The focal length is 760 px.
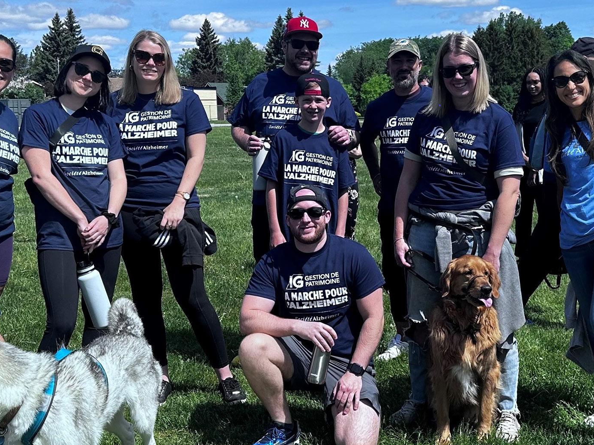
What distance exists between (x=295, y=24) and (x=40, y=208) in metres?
2.32

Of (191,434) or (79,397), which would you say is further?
(191,434)

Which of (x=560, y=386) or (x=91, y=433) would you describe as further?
(x=560, y=386)

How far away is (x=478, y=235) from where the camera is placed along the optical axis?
449 centimetres

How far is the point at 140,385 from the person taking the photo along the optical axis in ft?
12.4

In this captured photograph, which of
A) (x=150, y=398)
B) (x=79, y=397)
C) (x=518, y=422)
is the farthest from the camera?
(x=518, y=422)

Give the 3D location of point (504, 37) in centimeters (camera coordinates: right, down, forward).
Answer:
(2008, -1806, 7688)

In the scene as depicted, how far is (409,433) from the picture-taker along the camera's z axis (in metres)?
4.57

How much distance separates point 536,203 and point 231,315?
2.86 m

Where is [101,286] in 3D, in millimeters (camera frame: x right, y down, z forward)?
(-1169, 382, 4482)

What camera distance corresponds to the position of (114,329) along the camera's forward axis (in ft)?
13.0

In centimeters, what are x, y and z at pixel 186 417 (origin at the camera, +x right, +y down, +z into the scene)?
(-70, 123, 476)

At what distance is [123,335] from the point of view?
391 cm

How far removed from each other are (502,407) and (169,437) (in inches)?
77.5

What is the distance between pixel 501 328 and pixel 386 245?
4.63ft

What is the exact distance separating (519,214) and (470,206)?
7.35ft

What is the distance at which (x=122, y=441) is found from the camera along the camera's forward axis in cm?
404

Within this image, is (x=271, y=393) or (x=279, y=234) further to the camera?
(x=279, y=234)

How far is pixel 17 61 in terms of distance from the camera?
14.7 ft

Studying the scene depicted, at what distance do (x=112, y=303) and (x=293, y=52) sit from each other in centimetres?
233

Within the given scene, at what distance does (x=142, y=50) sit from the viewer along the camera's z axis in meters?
4.70

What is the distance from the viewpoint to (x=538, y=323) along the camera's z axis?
6989mm

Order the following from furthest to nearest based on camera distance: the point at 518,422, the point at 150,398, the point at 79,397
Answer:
the point at 518,422 > the point at 150,398 > the point at 79,397
